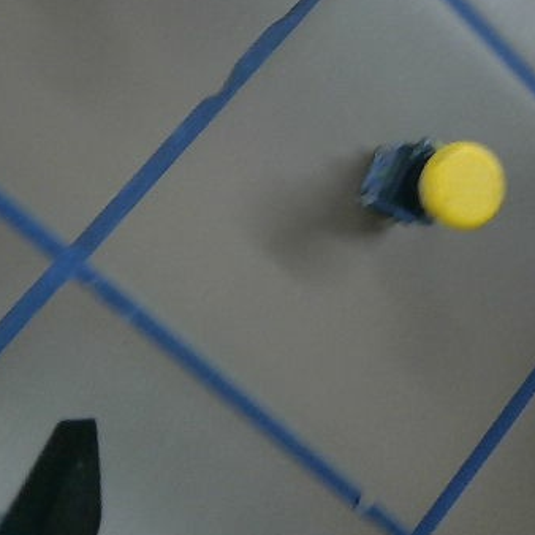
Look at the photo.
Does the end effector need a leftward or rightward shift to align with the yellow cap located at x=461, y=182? Right
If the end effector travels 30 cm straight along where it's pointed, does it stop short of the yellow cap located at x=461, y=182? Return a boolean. False
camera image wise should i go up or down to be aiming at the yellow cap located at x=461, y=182 Up
